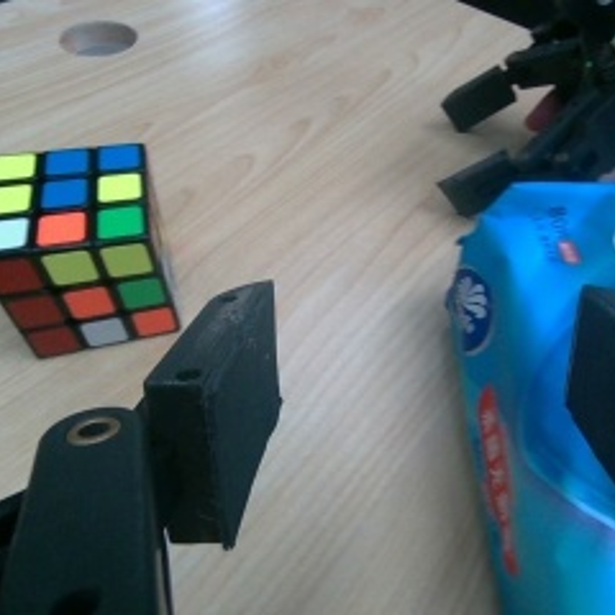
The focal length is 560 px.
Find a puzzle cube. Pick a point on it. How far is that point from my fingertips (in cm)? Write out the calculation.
Where the fingertips would meet: pixel (421, 344), depth: about 11.4 cm
Puzzle cube: pixel (67, 254), depth: about 18.5 cm
Forward = object depth - fingertip depth = 18.5 - 11.4 = 7.1 cm
Right of the fingertips: about -11.2 cm
Down from the fingertips: about -2.5 cm
Straight-line distance = sqrt(forward^2 + right^2 + down^2) = sqrt(7.1^2 + (-11.2)^2 + (-2.5)^2) = 13.5 cm
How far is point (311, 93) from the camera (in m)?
0.358
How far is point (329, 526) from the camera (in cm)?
18.9
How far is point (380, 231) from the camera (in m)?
0.283
